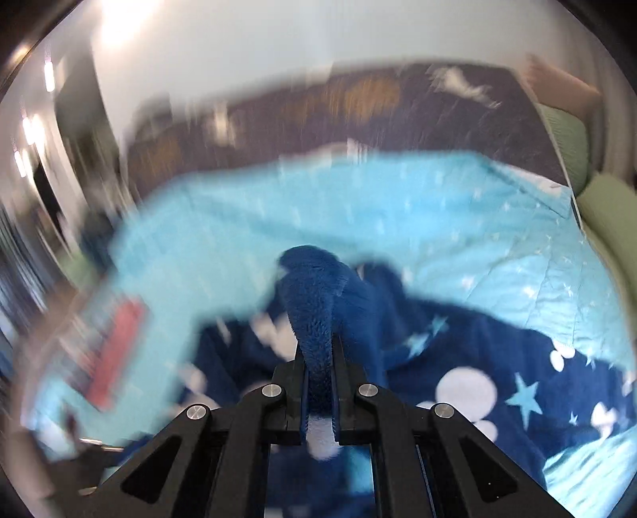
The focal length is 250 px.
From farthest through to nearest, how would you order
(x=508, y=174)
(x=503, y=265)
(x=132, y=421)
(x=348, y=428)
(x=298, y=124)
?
(x=298, y=124) → (x=508, y=174) → (x=503, y=265) → (x=132, y=421) → (x=348, y=428)

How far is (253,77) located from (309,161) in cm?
64.2

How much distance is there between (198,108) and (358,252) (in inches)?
40.87

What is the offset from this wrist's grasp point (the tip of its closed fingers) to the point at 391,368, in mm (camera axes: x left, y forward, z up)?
(-67, 93, -49)

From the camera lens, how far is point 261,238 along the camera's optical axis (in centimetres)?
58.6

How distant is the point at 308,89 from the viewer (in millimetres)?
727

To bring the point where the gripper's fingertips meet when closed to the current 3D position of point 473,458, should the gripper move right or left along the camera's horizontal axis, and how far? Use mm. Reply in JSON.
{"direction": "right", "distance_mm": 42}

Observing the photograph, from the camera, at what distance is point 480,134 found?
54.2 cm

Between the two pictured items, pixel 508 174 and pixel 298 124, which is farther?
pixel 298 124

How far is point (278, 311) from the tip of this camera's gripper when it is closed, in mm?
156

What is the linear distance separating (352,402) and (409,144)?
73.0 cm

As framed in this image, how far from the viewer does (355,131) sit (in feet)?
2.154

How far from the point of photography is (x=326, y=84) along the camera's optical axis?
70.9cm

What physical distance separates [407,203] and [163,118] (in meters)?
1.190

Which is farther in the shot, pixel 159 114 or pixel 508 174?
pixel 159 114

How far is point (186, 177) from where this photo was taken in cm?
83.9

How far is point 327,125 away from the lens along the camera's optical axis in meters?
0.688

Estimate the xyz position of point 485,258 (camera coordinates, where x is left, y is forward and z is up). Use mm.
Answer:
(-283, 356, 39)

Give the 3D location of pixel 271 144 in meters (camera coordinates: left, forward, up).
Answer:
(0.172, 0.737, 0.467)

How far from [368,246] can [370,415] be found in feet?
1.523

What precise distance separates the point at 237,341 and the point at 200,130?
1.012 metres

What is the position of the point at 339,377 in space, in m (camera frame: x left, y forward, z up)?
(-0.007, 0.087, -0.036)

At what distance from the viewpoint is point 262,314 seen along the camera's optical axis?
0.275m

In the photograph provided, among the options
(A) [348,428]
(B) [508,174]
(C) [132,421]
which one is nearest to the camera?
(A) [348,428]

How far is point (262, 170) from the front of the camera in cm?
71.0

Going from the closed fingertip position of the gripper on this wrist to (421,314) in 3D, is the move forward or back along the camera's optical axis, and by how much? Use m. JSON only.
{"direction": "forward", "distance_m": 0.117}

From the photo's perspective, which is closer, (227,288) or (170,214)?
(227,288)
